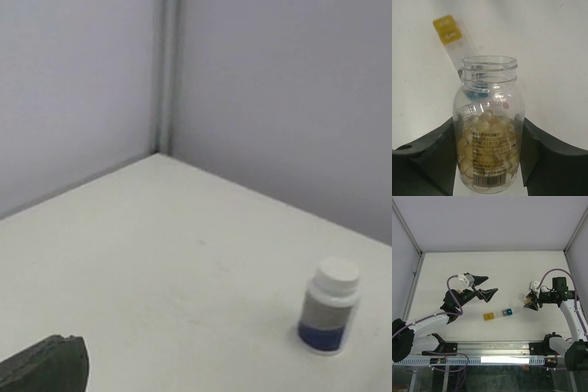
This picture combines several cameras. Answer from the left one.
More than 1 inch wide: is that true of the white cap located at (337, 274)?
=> Yes.
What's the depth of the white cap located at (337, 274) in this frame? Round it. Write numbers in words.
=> Twenty inches.
